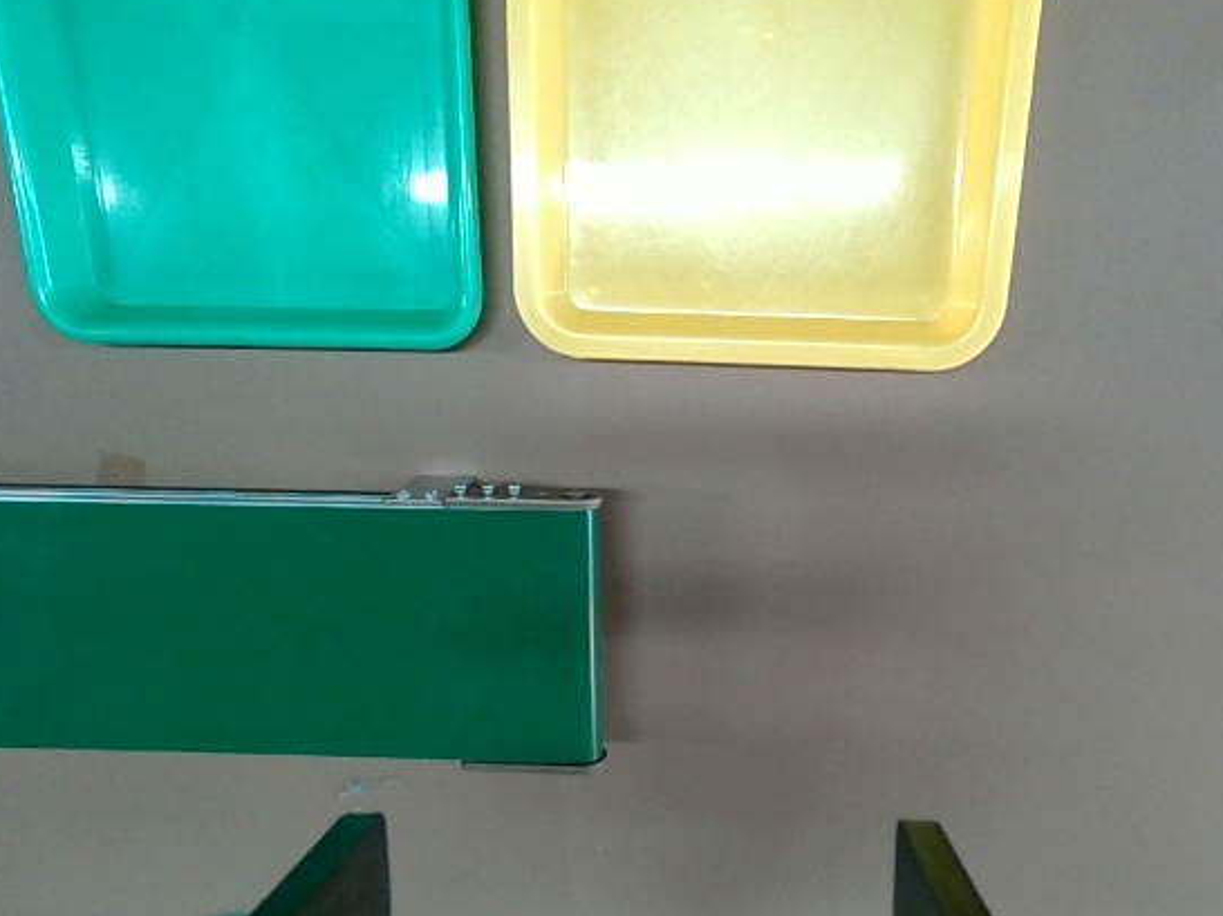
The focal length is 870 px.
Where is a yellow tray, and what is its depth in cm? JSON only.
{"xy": [755, 341], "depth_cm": 47.7}
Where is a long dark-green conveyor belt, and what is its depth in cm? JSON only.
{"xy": [287, 628], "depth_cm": 47.6}
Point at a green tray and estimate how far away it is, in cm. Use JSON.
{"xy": [256, 328], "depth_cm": 48.2}
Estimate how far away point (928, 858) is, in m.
0.131
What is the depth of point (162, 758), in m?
0.581
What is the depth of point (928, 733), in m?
0.559
